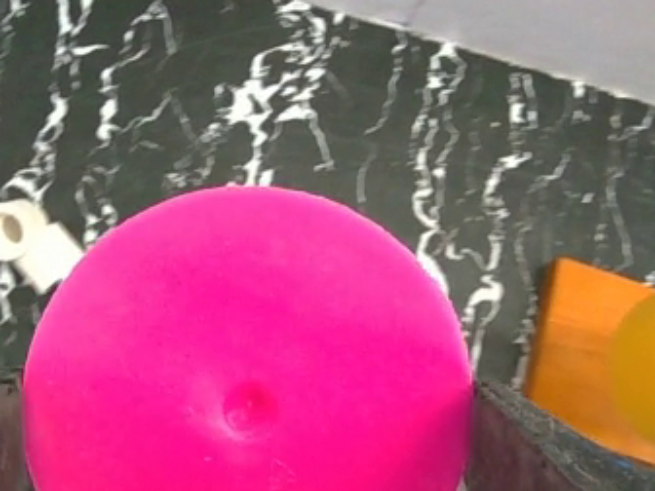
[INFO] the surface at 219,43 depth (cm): 60.1
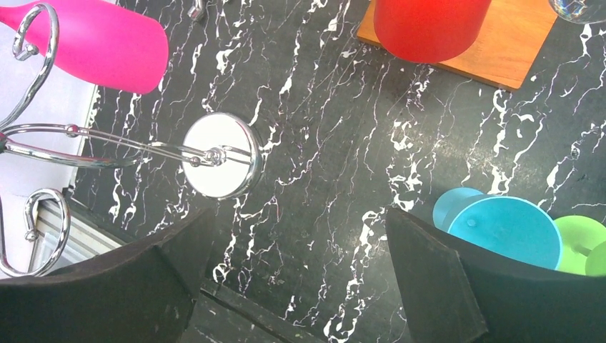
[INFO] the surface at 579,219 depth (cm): 36.3
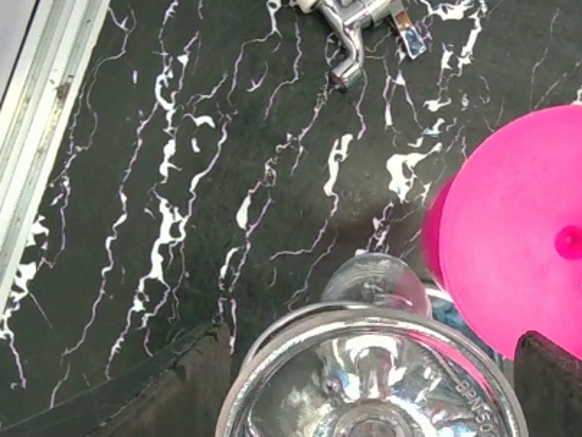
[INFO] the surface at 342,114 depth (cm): 51.0
